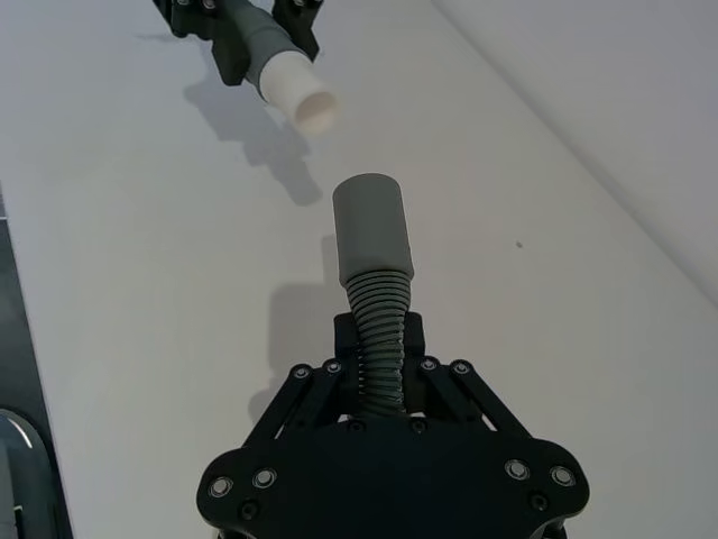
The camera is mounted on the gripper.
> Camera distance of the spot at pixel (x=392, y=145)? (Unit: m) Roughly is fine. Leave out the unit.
0.35
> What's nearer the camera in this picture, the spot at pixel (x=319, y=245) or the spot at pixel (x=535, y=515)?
spot at pixel (x=535, y=515)
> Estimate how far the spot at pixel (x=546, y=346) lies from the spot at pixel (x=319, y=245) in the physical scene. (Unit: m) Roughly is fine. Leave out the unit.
0.16
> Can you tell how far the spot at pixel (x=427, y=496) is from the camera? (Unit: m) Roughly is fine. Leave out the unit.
0.10
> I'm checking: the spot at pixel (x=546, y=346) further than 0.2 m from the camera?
yes
